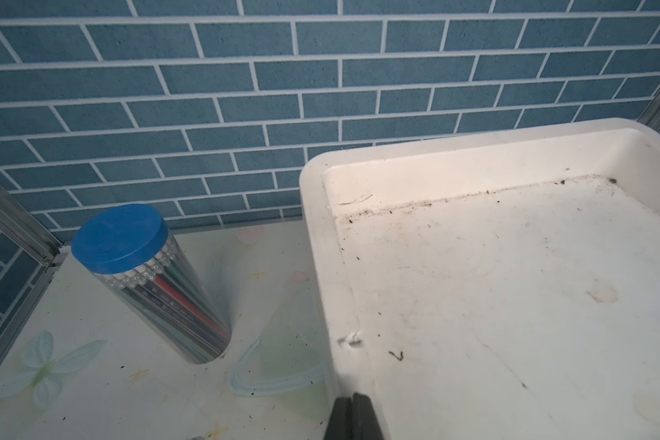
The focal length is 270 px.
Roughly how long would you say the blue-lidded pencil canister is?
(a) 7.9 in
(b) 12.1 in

(a) 7.9 in

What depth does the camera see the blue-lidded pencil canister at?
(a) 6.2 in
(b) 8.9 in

(b) 8.9 in

